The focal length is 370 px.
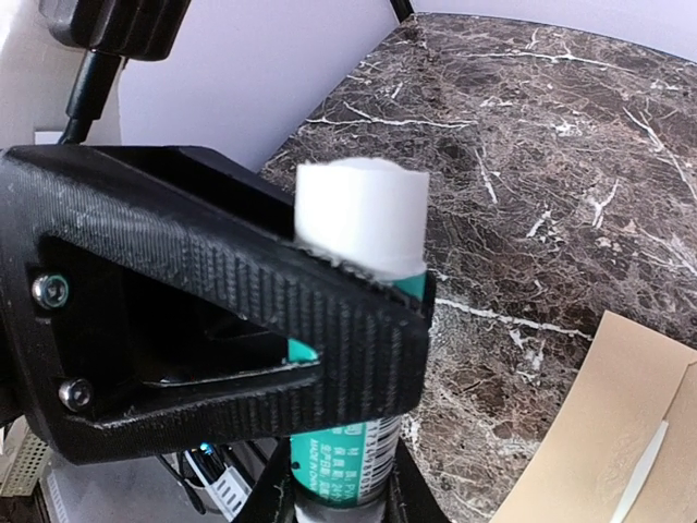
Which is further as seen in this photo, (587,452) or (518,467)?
(518,467)

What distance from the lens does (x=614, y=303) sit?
0.271 metres

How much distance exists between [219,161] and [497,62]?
1.784ft

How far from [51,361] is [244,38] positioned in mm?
590

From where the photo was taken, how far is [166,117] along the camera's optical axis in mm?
478

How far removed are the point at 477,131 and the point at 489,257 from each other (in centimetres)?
18.2

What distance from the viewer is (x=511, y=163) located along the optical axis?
0.387 m

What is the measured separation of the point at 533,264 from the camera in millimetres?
325

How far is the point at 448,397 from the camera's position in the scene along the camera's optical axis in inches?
12.03

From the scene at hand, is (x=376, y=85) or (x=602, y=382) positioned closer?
(x=602, y=382)

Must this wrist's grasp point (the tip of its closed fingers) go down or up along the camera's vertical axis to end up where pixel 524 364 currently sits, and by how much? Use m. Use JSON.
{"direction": "down", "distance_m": 0.037}

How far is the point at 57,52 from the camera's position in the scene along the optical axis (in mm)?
64

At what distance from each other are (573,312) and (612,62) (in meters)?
0.387

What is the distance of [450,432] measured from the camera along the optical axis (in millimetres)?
290

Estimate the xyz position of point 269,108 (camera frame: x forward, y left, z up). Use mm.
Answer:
(581, 115, 256)

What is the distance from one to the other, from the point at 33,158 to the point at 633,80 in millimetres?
592

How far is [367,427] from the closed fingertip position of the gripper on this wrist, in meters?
0.040

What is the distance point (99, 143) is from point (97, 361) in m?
0.067

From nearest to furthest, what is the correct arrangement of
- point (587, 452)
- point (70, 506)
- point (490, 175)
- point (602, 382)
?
point (587, 452), point (602, 382), point (490, 175), point (70, 506)

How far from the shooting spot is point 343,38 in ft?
2.029

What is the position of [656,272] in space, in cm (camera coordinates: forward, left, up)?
(26.0, -29.5, -1.0)

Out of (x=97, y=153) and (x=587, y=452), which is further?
(x=587, y=452)

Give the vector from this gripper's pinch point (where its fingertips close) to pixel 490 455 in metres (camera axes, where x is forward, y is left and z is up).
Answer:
(0.171, -0.126, -0.109)

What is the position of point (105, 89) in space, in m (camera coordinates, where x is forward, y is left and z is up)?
(0.076, 0.060, 0.044)

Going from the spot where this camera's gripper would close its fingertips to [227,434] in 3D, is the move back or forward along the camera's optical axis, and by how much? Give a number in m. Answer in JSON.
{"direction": "back", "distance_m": 0.037}

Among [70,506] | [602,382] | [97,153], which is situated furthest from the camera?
[70,506]

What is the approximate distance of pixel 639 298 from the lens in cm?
26.0
